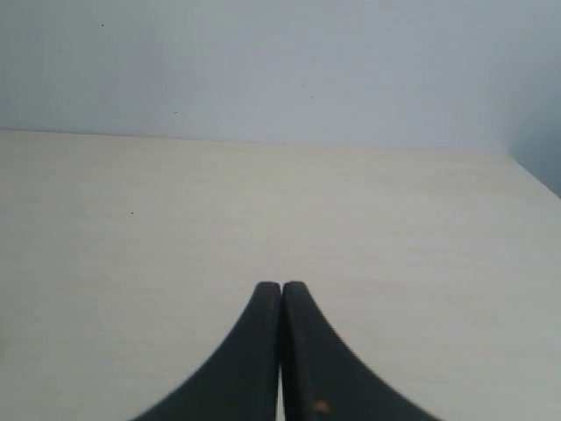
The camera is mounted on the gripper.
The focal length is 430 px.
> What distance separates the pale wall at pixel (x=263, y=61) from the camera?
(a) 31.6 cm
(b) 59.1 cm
(b)
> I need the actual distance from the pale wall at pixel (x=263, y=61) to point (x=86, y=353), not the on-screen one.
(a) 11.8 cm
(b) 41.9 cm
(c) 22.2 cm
(b)
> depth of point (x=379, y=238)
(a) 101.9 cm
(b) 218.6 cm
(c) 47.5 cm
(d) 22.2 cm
(c)
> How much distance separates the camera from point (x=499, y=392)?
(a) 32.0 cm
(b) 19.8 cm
(a)
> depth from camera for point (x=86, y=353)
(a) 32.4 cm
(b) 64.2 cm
(a)
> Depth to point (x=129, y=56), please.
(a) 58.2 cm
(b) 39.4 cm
(a)
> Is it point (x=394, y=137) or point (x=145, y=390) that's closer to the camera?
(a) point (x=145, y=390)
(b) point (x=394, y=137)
(a)
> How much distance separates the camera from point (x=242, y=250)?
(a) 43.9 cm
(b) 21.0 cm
(a)
